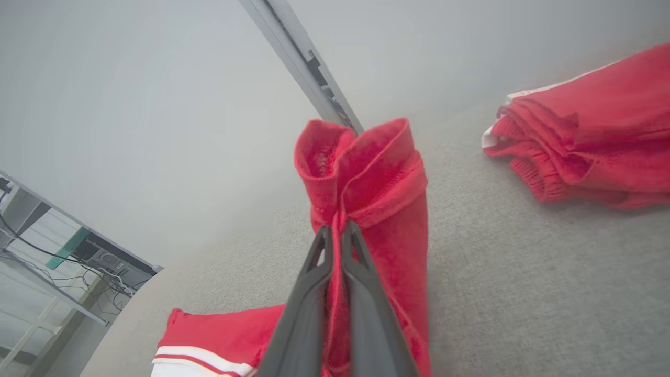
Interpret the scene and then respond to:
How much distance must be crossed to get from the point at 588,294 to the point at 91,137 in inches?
39.58

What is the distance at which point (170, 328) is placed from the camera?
11.44 inches

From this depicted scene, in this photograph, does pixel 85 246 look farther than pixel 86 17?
Yes

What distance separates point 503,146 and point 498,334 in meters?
0.157

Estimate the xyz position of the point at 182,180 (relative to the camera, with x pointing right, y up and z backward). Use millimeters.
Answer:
(-449, 85, -761)

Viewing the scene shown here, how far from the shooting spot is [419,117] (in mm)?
593

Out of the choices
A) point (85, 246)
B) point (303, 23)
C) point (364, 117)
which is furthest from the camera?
point (85, 246)

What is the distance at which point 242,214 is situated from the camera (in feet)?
2.712

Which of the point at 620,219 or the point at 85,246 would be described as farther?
the point at 85,246

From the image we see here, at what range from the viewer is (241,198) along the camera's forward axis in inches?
31.00

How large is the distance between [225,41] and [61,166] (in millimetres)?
682

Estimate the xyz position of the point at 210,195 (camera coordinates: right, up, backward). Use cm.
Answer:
(-37.9, 4.1, -78.9)

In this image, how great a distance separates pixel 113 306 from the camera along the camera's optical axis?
146.3 cm

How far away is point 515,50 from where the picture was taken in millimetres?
489

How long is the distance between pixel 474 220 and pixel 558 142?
73 millimetres

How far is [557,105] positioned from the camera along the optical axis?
16.7cm

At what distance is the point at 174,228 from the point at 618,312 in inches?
41.13

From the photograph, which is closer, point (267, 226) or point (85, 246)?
point (267, 226)

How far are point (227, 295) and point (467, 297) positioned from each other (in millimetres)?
296

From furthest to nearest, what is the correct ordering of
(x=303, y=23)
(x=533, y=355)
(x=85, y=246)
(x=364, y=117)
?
(x=85, y=246) > (x=364, y=117) > (x=303, y=23) > (x=533, y=355)

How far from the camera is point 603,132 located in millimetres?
130

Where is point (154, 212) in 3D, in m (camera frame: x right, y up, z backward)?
(-0.601, -0.013, -0.855)

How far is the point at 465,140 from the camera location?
0.277 m
